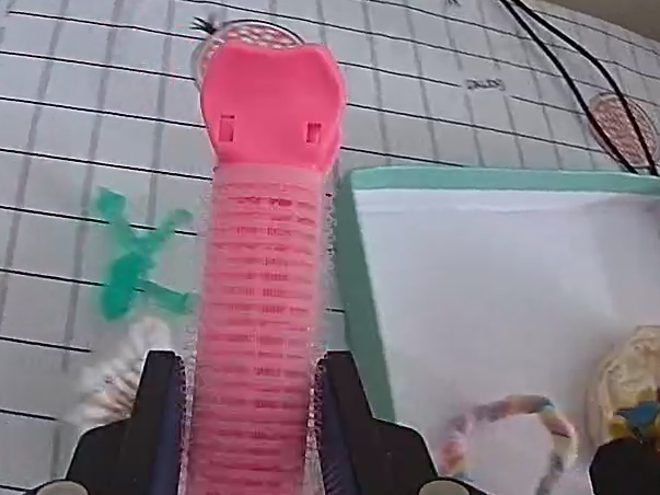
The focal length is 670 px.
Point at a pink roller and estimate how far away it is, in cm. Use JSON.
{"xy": [273, 106], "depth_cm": 12.7}
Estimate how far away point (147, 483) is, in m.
0.083
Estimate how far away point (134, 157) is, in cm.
30.6
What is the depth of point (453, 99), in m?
0.373
